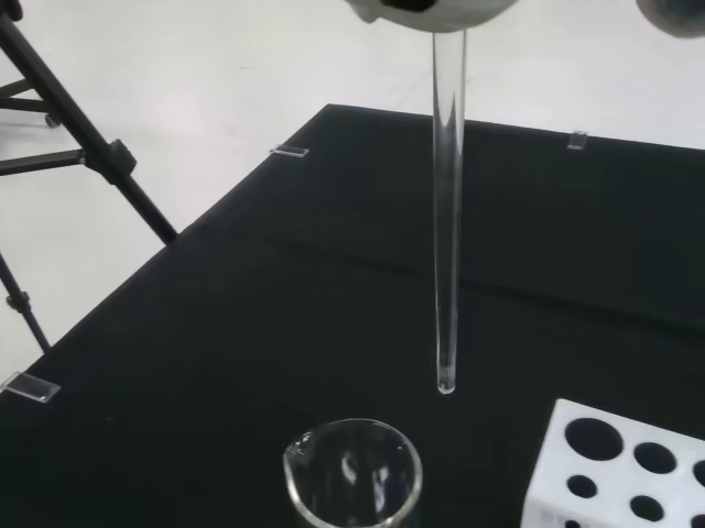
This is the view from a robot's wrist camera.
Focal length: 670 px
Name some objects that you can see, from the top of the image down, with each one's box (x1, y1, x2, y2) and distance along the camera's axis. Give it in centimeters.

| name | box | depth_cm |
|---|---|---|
| black tripod | [0, 0, 177, 352] | 68.1 |
| clear glass beaker | [283, 419, 423, 528] | 37.2 |

